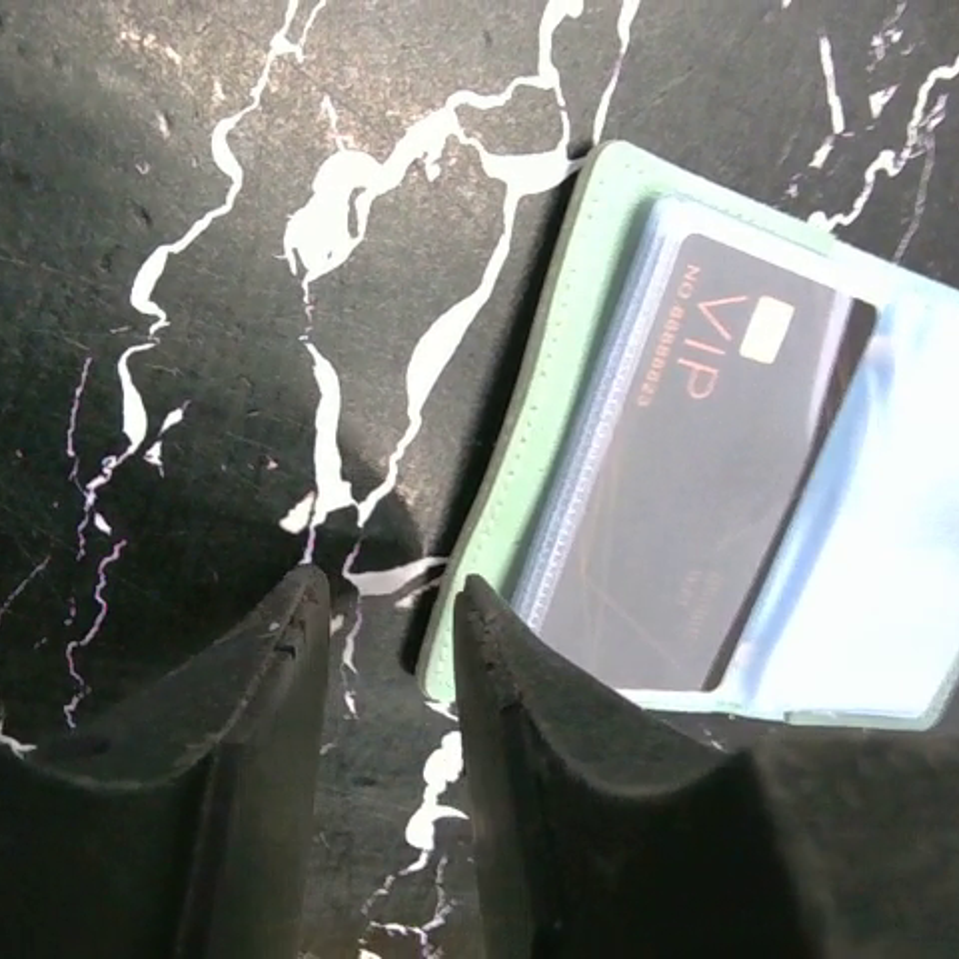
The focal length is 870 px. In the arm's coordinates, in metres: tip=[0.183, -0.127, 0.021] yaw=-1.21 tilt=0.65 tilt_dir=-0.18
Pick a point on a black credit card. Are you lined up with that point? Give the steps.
Black credit card: pixel (694, 438)
Spot straight below the gripper: (370, 571)
Offset right in the image ≈ 0.060 m
Offset up in the image ≈ 0.022 m
Image right, in the arm's axes = (cos(yaw), sin(yaw)) = (cos(-1.21), sin(-1.21)) = (0.353, -0.936)
Image up, in the arm's axes = (-sin(yaw), cos(yaw)) = (0.936, 0.353)
Move = offset right · image right + offset up · image up = 0.060 · (0.353, -0.936) + 0.022 · (0.936, 0.353) = (0.042, -0.048) m
New position = tip + move = (0.183, -0.127) + (0.042, -0.048) = (0.225, -0.175) m
Distance to move = √(0.042² + (-0.048)²) = 0.064 m
Lined up (within 0.02 m)? 0.064 ≥ 0.02, so no
